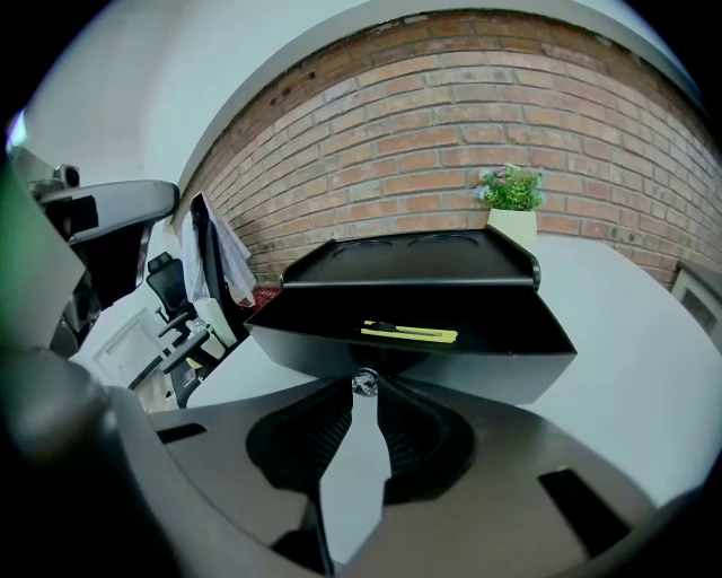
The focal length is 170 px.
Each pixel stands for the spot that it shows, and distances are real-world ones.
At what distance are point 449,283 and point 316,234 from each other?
662 millimetres

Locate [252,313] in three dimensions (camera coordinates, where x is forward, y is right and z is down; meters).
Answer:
(0.890, -0.644, 0.143)

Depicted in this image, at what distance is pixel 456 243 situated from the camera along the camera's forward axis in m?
0.188

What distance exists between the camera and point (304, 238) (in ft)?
2.387

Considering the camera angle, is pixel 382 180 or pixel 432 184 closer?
pixel 432 184

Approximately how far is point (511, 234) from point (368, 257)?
397 millimetres

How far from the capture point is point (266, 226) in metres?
0.781

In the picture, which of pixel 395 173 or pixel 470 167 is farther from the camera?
pixel 395 173

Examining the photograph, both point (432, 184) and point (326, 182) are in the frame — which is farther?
point (326, 182)

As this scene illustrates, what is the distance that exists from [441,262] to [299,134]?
707 mm

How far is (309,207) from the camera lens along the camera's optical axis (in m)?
0.631

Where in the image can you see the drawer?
[451,357]

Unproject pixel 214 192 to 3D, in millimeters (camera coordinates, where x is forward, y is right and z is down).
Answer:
(818, -964, -631)

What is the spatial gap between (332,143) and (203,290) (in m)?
0.980

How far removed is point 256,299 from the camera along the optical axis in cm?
94.3

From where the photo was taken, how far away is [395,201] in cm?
50.1

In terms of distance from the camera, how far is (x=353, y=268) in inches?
7.19

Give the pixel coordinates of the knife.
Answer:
(408, 333)

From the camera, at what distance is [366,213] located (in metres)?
0.561
